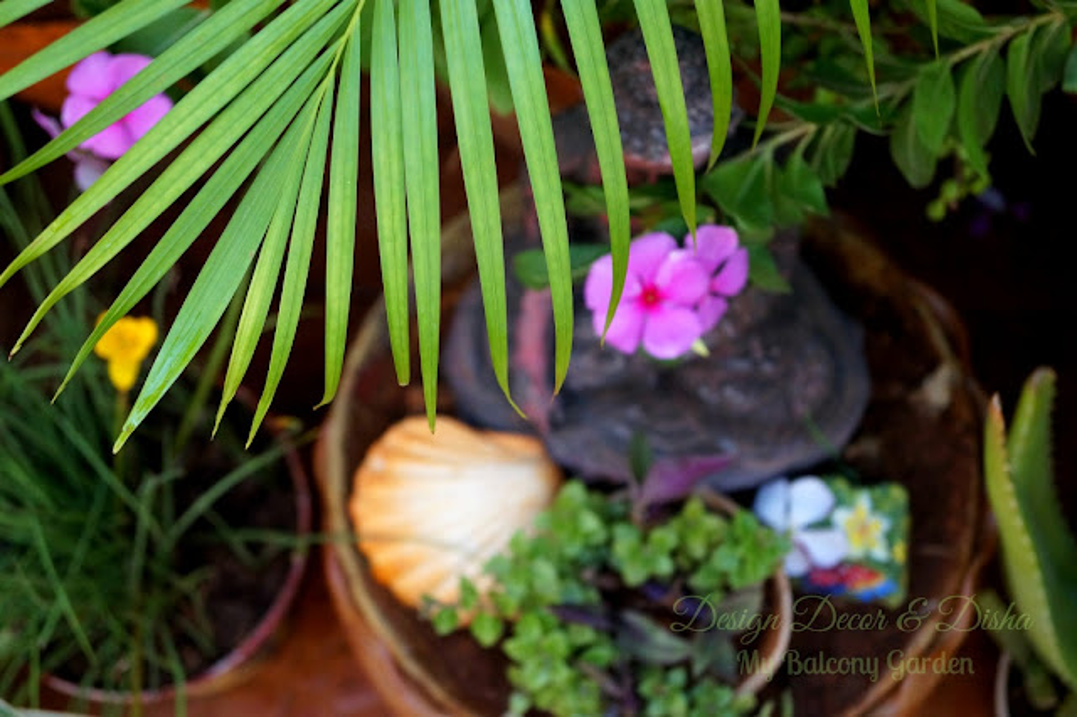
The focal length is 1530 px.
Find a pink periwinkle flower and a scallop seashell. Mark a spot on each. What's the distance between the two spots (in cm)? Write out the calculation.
Pink periwinkle flower: at (668, 290), depth ≈ 49.3 cm
Scallop seashell: at (445, 504), depth ≈ 67.2 cm
Difference in the image plane ≈ 12.0 cm
Depth difference = 67.2 − 49.3 = 17.9 cm
Distance = √(difference in the image plane² + depth difference²) = √(12.0² + 17.9²) = 21.6 cm
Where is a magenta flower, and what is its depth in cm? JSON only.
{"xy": [90, 96], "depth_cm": 49.1}
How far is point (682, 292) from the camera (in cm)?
49.3
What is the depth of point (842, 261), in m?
0.684
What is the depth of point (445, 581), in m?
0.662
